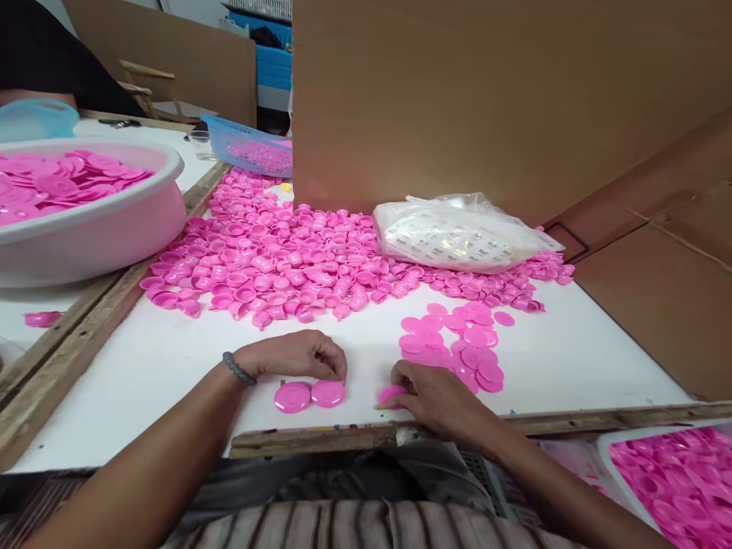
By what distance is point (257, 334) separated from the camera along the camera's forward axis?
0.33 m

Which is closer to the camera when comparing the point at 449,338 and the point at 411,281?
the point at 449,338

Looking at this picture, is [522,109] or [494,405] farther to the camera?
[522,109]

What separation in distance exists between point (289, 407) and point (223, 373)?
0.10 meters

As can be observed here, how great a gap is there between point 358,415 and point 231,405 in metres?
0.15

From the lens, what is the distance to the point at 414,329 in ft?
1.30

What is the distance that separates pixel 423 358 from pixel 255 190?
0.62 m

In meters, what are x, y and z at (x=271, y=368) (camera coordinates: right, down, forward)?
(-0.097, 0.128, 0.237)

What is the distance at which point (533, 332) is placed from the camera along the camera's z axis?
0.47 metres

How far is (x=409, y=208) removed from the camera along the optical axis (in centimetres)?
45.5

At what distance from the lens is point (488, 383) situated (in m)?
0.36

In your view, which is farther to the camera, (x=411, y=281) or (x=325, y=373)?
(x=411, y=281)

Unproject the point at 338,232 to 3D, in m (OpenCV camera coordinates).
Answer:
(-0.058, -0.116, 0.493)

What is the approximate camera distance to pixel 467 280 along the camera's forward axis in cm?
48.8

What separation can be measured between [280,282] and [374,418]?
270mm

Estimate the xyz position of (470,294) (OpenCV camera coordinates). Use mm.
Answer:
(198, 51, 476)

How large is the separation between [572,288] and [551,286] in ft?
0.18

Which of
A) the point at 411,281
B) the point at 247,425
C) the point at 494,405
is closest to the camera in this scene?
the point at 247,425

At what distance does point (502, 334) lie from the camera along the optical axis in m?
0.44

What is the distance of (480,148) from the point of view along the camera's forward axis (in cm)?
51.2

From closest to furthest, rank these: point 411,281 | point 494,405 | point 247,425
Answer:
point 247,425 < point 494,405 < point 411,281

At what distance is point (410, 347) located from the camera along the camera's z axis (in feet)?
1.22

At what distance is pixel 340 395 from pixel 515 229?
1.442 feet
